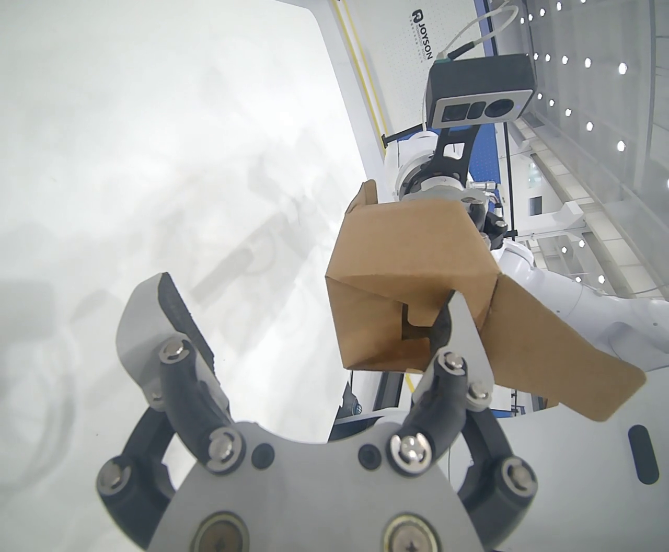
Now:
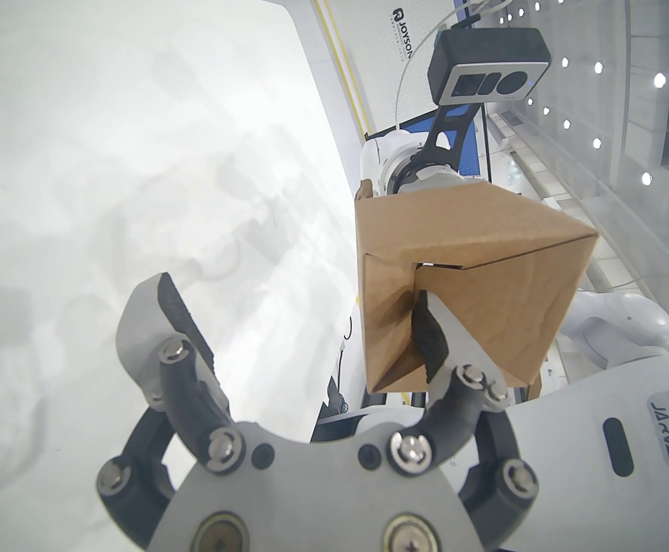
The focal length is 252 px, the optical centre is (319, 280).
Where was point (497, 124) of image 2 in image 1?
[517, 125]
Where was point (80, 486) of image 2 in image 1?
hidden
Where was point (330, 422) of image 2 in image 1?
[346, 423]
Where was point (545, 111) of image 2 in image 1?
[567, 112]
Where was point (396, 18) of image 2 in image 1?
[415, 19]
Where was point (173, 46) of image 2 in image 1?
[208, 51]
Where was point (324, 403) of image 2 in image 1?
[340, 404]
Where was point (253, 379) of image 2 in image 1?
[276, 376]
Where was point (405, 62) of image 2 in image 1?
[424, 64]
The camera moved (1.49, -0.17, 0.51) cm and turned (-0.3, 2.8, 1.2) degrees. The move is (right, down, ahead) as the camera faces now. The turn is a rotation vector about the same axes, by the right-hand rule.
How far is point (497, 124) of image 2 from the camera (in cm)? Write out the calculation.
In image 1: (517, 125)
Lens distortion: too large to triangulate
Depth by eye ~ 542.9 cm
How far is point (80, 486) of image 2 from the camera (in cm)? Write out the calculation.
In image 1: hidden, so can't triangulate
Depth by eye ~ 15.1 cm
